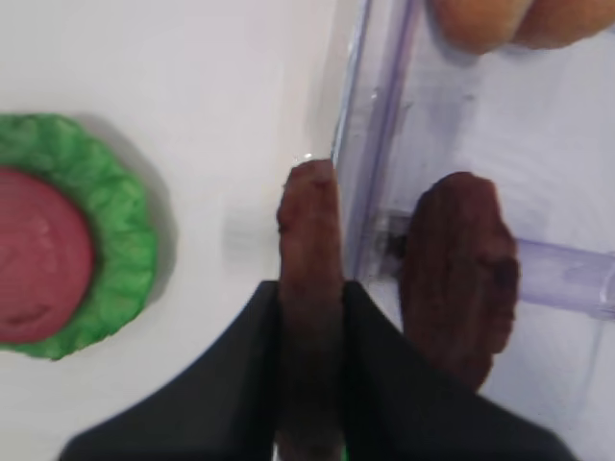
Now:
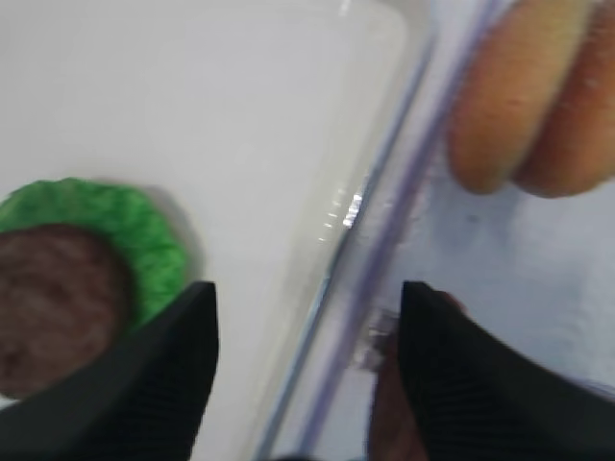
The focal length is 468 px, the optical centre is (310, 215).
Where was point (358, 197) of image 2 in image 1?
[344, 84]
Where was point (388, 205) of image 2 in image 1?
[379, 89]
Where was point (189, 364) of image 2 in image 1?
on the gripper
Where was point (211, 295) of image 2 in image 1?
on the gripper
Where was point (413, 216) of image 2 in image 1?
[409, 98]
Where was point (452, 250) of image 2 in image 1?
[454, 131]
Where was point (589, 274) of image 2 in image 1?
[600, 136]
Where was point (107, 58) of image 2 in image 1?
out of view
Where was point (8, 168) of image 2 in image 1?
out of view
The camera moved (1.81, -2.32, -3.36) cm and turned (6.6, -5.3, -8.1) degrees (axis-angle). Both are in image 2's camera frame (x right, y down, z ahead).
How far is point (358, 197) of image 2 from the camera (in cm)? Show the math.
Match in image 1: (344, 84)
Lens distortion: small
With the camera's turn undone = (344, 84) rotated by (-6.6, 5.3, 8.1) degrees = (401, 148)
Disparity in y = 148 - 197 = -49 px
Pixels from centre = 148 - 215 = -67 px
Depth = (focal length * move down - pixels from centre * move ahead) / disparity = (468 * (-2.32) - (-67) * (-3.36)) / (-49) = (-1085.76 - 225.12) / (-49) = -1310.88 / (-49) = 26.8 cm
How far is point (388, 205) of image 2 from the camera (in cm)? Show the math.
Match in image 1: (379, 89)
Lens distortion: small
With the camera's turn undone = (379, 89) rotated by (-6.6, 5.3, 8.1) degrees = (435, 157)
Disparity in y = 157 - 205 = -48 px
Pixels from centre = 157 - 215 = -58 px
Depth = (focal length * move down - pixels from centre * move ahead) / disparity = (468 * (-2.32) - (-58) * (-3.36)) / (-48) = (-1085.76 - 194.88) / (-48) = -1280.64 / (-48) = 26.7 cm
